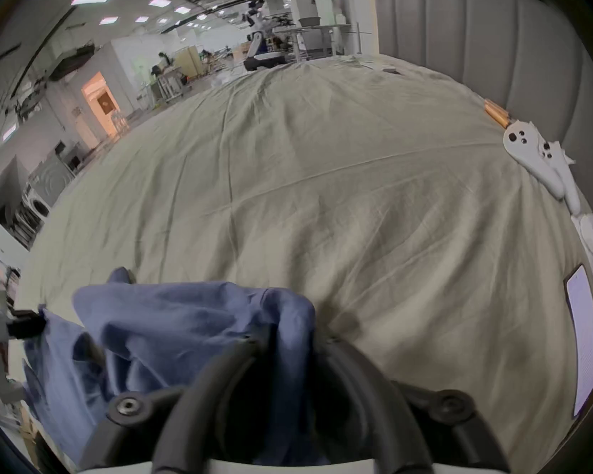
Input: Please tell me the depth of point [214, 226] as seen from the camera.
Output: 172 mm.
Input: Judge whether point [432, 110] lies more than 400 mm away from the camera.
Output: No.
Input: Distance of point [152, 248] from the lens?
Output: 175 mm.
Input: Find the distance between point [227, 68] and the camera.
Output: 4282 mm.
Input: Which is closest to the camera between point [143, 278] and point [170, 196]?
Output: Point [143, 278].
